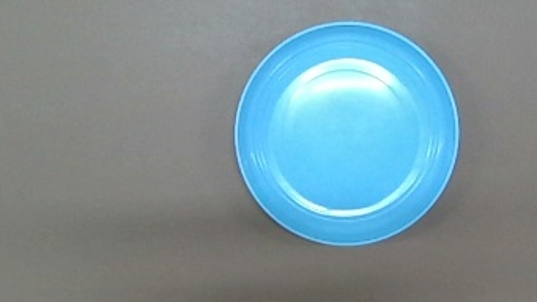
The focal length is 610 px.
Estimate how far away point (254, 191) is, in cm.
54.0
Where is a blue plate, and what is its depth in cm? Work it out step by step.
Location: (347, 114)
Edge pixels: (268, 212), (426, 54)
Size in the image = √((426 − 268)² + (212 − 54)²) = 223 px
Real size ≈ 19.7 cm
Distance from the camera = focal length × real size ÷ size in the image = 610 × 19.7 ÷ 223 = 53.9 cm
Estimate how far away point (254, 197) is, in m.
0.540
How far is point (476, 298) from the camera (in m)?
0.587
